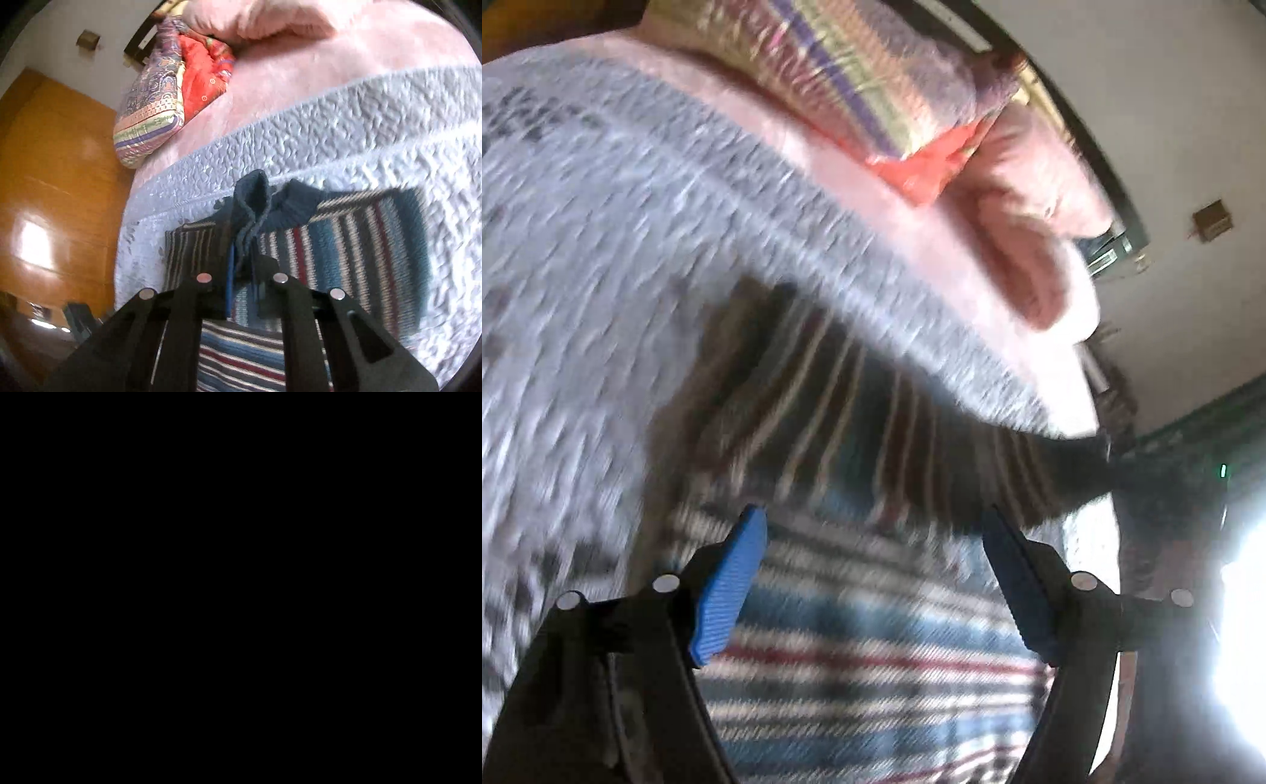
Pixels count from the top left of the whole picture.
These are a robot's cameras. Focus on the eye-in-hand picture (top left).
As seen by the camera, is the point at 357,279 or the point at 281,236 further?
the point at 281,236

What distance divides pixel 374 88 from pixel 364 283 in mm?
320

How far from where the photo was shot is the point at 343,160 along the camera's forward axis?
243 mm

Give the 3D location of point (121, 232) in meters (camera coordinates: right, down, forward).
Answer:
(-0.654, 0.179, 0.840)

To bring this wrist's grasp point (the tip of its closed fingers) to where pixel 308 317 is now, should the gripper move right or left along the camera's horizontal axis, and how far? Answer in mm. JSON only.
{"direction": "right", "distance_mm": 25}

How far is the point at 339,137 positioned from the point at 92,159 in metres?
2.104

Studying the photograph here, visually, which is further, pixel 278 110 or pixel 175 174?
pixel 175 174

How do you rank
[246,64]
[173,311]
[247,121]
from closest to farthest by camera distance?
[173,311] < [247,121] < [246,64]

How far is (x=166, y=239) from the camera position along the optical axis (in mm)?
482

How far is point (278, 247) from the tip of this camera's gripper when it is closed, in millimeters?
154

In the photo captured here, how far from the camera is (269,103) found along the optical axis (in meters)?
0.384

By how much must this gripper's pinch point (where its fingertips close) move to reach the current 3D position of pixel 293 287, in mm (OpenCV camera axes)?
(23, 5, -51)

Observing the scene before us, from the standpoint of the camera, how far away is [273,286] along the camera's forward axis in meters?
0.081

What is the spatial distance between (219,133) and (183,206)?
219 millimetres

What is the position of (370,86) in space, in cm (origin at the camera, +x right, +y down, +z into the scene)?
(23.5, -20.7, 22.9)

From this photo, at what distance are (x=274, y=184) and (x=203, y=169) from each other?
0.736 feet

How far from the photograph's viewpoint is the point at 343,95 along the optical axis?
0.869ft

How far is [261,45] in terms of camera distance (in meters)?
0.497

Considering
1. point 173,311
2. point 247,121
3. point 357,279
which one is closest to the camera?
point 173,311

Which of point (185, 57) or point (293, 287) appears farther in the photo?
point (185, 57)

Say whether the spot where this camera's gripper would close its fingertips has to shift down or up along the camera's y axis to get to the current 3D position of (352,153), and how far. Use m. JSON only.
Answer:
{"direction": "up", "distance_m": 0.104}

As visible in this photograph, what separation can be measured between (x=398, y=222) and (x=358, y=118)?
0.177 m

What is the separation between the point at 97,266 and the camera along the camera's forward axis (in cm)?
128.0

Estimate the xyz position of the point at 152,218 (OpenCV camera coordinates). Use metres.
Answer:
(-0.314, 0.069, 0.590)

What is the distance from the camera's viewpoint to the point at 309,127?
11.65 inches

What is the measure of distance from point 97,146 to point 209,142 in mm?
1827

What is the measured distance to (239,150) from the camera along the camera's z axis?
396 millimetres
